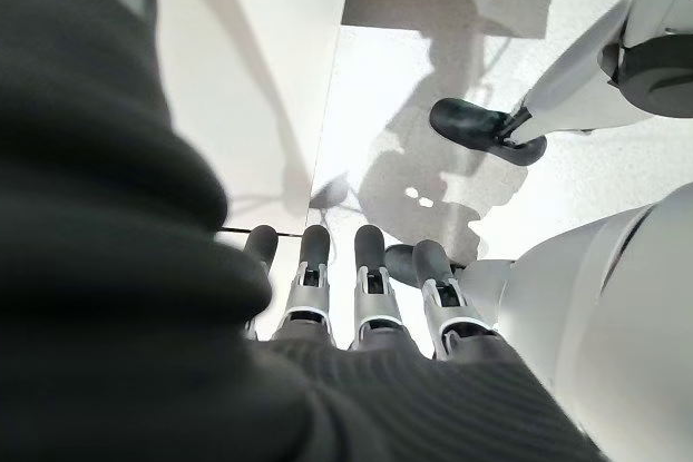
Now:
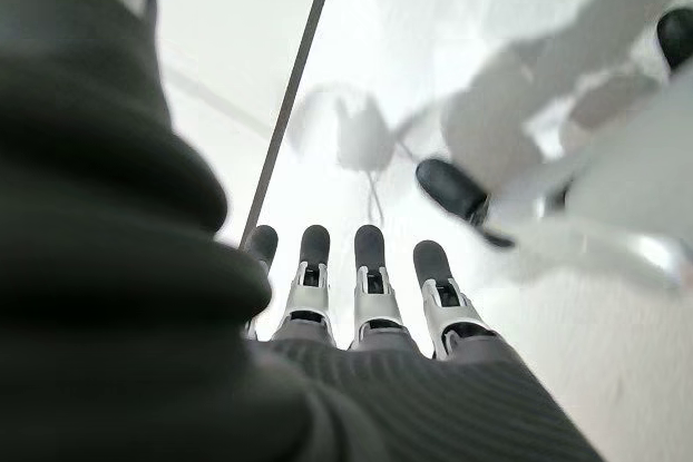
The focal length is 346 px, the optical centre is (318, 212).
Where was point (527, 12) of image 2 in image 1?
[512, 81]
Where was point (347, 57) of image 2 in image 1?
[357, 141]
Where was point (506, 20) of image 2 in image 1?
[495, 90]
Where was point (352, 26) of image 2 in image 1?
[357, 114]
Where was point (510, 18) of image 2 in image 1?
[499, 87]
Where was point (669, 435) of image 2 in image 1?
out of view
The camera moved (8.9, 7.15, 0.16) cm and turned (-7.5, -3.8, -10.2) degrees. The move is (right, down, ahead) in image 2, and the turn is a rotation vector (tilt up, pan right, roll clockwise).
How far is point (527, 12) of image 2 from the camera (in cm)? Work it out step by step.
In image 1: (512, 81)
Lens distortion: too large to triangulate
Depth by eye ~ 54.9 cm
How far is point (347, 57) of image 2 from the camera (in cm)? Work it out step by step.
In image 1: (357, 141)
Lens distortion: small
With the camera's turn undone = (357, 141) rotated by (7.5, 3.8, 10.2) degrees = (399, 102)
Parallax in x = 399 - 347 = 52 px
Pixels from centre = 399 - 318 = 81 px
Depth = (focal length * move right - pixels from centre * move ahead) / parallax = (346 * 8.9 - 81 * 0.16) / 52 = (3079.4 - 12.96) / 52 = 3066.44 / 52 = 59.0 cm
